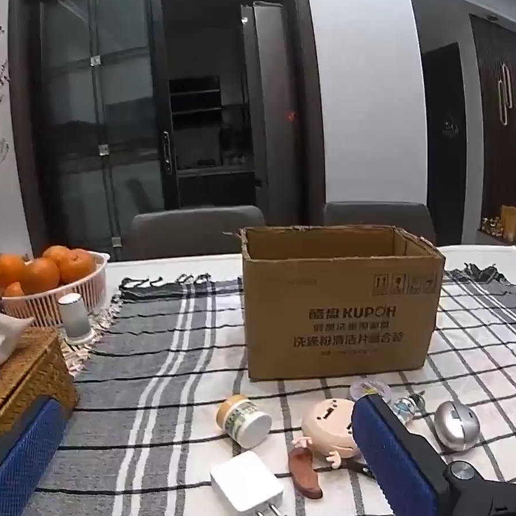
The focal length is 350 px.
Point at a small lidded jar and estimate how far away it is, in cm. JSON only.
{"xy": [246, 418], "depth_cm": 30.3}
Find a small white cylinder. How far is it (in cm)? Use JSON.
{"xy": [70, 318], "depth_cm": 51.0}
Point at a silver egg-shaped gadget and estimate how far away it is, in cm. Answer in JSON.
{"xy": [458, 425], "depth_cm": 25.6}
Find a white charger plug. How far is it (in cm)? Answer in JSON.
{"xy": [249, 487], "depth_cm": 24.8}
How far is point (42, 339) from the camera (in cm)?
35.2
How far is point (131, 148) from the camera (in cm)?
163.2
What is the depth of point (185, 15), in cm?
264.8
